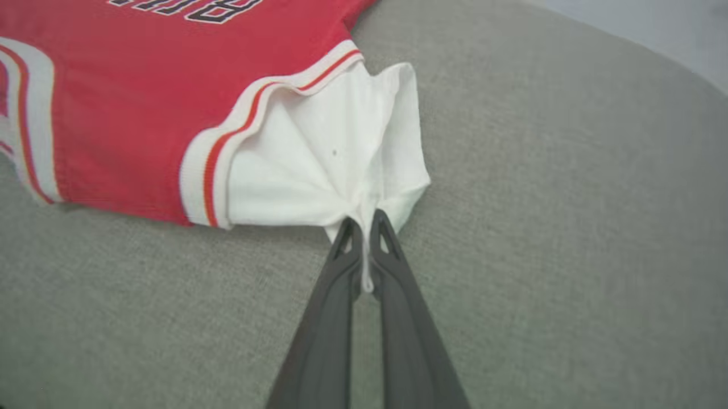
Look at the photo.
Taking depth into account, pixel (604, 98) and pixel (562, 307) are 21.7 centimetres apart.
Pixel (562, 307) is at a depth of 13.6 centimetres.
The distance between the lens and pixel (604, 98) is 24.2 centimetres.
